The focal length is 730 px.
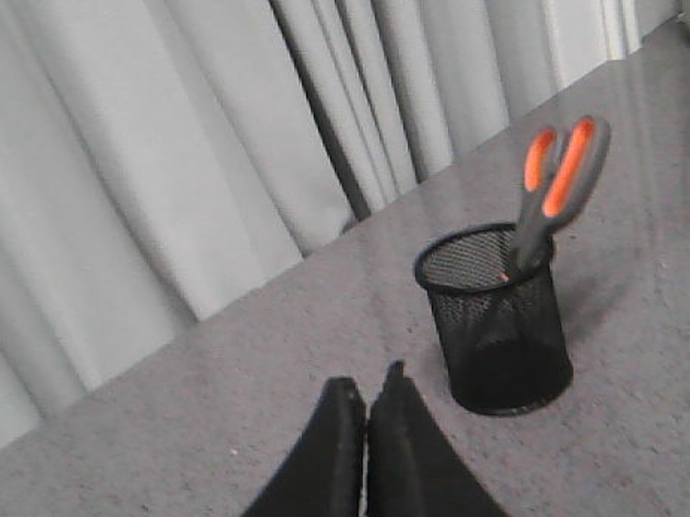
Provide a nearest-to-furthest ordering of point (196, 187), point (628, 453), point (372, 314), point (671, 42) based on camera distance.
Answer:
point (628, 453) < point (372, 314) < point (196, 187) < point (671, 42)

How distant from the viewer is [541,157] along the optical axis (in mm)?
467

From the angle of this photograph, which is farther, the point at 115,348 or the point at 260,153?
the point at 260,153

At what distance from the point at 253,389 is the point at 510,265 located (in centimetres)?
22.8

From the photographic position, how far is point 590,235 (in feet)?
2.087

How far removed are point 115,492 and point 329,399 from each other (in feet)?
1.508

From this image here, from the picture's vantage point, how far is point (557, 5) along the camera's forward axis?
1.002 metres

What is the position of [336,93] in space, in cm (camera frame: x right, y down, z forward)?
(-0.9, -17.7, 78.0)

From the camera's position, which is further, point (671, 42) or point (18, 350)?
point (671, 42)

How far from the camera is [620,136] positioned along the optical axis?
80.7 cm

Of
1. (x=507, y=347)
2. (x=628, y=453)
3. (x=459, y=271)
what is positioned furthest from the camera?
(x=459, y=271)

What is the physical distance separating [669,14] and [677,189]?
63.1cm

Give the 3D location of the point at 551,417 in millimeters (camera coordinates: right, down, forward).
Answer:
(126, 97, 453)

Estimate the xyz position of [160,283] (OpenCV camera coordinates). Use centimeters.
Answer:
(-17.3, 2.3, 70.1)

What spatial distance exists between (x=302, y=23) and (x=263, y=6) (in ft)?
0.139

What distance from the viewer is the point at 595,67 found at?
3.511 feet

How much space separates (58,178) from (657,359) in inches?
18.45

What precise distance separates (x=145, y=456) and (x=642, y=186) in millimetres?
495

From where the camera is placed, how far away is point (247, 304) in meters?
0.706

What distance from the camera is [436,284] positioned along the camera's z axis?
43.8 cm

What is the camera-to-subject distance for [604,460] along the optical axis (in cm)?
41.2

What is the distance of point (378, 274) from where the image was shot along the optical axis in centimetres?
68.6

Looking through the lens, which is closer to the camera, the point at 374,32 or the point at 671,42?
the point at 374,32
